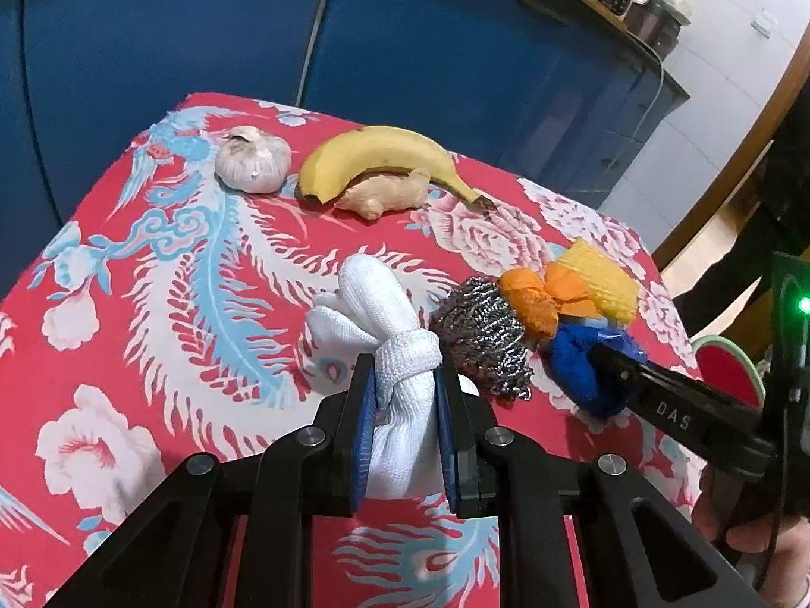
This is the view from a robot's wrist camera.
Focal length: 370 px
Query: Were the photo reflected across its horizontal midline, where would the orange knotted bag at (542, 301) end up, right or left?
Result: Right.
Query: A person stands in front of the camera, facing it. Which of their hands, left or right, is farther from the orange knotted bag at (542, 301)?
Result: Right.
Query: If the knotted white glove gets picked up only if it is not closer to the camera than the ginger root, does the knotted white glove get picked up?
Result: No.
